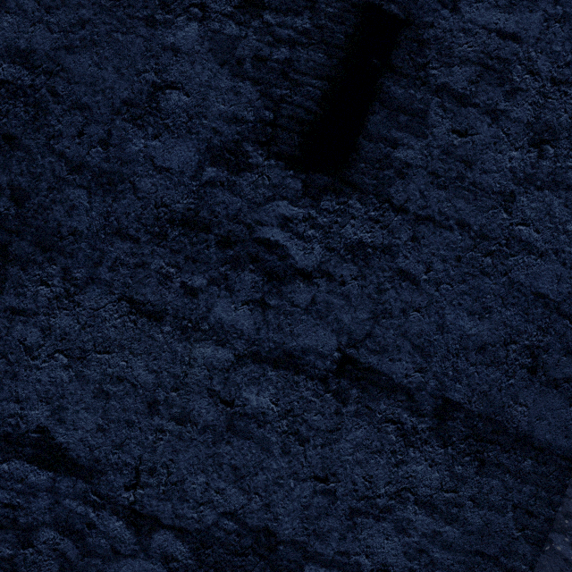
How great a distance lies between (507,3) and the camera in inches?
53.4

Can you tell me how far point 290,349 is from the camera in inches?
54.1

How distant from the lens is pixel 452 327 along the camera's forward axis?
4.48 feet

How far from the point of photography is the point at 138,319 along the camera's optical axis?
1.38 meters

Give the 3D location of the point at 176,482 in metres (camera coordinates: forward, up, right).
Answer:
(1.38, -0.95, -0.53)

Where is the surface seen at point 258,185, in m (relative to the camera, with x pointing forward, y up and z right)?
(1.37, 0.48, -0.13)

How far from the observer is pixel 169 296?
1377 mm

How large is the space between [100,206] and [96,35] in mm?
820

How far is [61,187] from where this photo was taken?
54.3 inches

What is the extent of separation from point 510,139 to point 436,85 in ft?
1.44

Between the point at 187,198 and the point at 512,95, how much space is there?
5.33 ft

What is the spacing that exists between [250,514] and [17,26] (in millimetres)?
2607

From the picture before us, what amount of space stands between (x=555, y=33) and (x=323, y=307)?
5.58ft

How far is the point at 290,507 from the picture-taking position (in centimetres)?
138

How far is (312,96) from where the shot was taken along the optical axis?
1.37 m

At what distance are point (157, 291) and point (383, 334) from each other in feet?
3.62

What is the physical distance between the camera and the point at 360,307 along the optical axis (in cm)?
137

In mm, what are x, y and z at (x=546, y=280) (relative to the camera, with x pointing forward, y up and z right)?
(1360, 28, 1239)
